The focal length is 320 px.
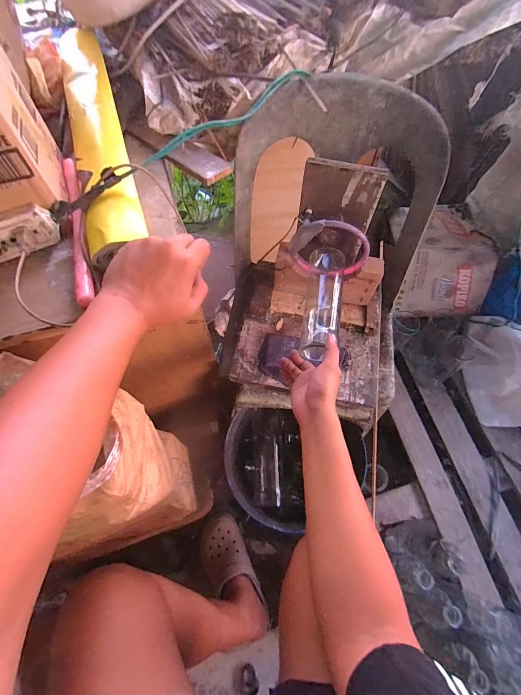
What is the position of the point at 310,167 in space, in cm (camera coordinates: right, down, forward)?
(8.8, -31.3, 55.4)

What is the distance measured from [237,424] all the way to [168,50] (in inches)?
28.24

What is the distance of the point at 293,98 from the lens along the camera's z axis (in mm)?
552

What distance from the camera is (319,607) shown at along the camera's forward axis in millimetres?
372

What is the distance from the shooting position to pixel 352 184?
56.2cm

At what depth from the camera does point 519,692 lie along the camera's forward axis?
1.911 ft

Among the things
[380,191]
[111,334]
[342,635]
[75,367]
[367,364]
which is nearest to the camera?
[75,367]

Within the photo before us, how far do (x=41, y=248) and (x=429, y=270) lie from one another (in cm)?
92.0

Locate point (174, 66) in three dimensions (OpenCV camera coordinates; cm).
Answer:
(-14.6, -47.7, 53.8)

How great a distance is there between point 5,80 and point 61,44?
1.258 ft

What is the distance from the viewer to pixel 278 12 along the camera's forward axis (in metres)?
0.558

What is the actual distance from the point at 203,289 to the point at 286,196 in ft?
2.004

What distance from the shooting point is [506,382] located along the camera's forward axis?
2.836 ft

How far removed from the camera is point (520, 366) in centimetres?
83.0

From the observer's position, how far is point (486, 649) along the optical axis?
2.106 feet

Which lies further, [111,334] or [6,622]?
[111,334]

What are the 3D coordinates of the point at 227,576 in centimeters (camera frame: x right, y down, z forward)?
(-8.4, 57.8, 80.3)

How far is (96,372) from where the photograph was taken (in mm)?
255

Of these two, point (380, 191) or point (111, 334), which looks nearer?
point (111, 334)

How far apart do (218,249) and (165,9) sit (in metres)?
0.838

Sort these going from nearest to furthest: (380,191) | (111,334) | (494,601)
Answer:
(111,334)
(380,191)
(494,601)

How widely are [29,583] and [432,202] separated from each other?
2.378 ft

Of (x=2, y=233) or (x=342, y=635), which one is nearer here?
(x=342, y=635)
